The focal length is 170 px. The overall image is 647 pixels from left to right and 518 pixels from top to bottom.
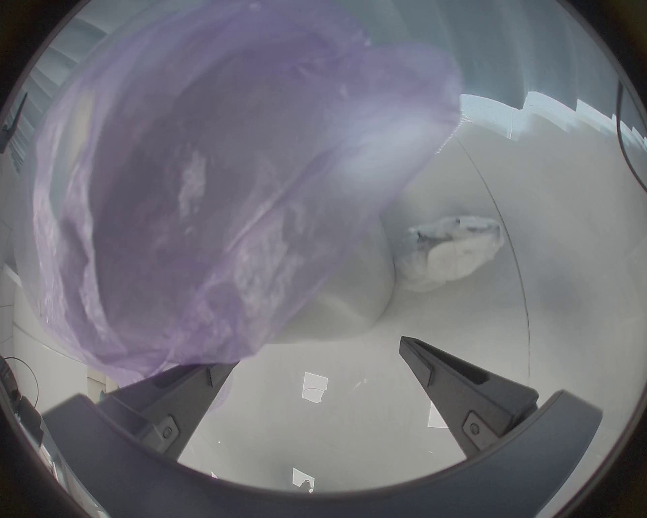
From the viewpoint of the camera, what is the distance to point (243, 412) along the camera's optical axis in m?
0.26

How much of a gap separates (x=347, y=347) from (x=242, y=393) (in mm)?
250

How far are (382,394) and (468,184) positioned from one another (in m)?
0.31

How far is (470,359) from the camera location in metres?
0.13

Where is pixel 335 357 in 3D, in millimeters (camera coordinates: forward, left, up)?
(223, -18, -135)

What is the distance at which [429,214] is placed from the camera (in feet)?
0.73

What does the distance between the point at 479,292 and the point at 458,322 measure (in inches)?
1.69

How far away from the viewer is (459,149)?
0.737 feet

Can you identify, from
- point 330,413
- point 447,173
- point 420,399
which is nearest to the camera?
point 420,399

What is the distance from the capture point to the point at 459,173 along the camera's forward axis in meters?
0.21

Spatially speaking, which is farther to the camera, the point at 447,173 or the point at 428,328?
the point at 447,173

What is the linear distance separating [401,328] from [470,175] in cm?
25.1

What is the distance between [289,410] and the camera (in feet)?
0.71

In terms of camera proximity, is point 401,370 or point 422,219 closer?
point 401,370

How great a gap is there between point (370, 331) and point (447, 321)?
0.10 metres

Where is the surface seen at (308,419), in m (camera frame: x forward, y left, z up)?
(0.197, 0.020, -0.229)

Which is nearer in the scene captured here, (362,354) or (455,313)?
(455,313)

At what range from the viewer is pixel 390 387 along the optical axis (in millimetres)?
168

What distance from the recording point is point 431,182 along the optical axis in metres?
0.24

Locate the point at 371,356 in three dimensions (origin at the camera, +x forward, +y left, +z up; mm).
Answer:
(197, -61, -121)

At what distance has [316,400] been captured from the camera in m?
0.21

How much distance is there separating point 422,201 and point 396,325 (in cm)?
18.4

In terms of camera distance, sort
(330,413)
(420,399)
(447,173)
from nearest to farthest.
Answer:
(420,399), (330,413), (447,173)
